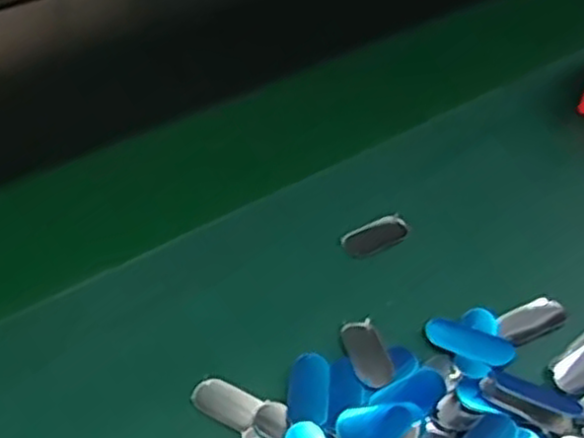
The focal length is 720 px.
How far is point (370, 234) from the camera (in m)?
0.570
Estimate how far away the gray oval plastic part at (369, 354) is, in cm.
48.6
